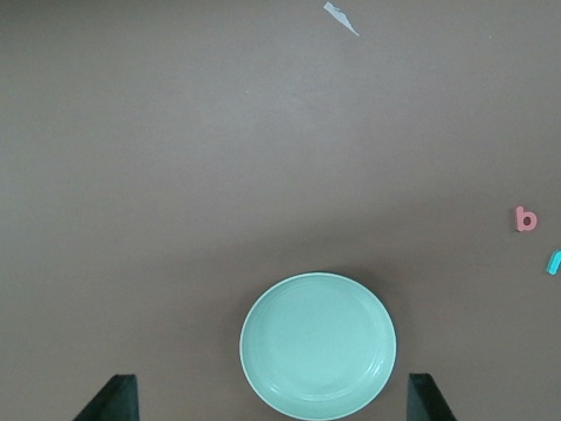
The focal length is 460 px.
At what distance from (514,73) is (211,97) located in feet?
1.23

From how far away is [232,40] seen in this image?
1.827 feet

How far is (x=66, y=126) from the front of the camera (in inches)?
22.81

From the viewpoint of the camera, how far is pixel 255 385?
58.2cm

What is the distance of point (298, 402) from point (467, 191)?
0.35 metres

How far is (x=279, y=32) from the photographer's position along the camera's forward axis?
1.815ft

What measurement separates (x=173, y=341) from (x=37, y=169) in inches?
11.03

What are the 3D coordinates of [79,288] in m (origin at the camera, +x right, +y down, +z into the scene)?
(-0.261, 0.102, 0.606)

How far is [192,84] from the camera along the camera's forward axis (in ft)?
1.85

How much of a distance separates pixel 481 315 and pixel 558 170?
0.687 feet

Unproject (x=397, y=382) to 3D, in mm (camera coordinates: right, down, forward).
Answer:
(157, 231, 602)

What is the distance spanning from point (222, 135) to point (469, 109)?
1.013 feet

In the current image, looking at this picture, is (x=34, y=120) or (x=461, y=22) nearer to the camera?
(x=461, y=22)

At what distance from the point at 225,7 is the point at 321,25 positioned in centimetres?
11.7

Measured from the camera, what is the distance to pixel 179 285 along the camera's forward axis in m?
0.60

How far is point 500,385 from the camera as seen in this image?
1.955 ft

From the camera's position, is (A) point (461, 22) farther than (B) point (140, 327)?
No

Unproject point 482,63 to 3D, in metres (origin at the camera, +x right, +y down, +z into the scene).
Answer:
(0.248, -0.181, 0.546)

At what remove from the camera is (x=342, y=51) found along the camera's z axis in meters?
0.55

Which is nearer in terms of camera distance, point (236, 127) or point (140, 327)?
point (236, 127)

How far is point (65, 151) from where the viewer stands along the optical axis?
58.3 centimetres
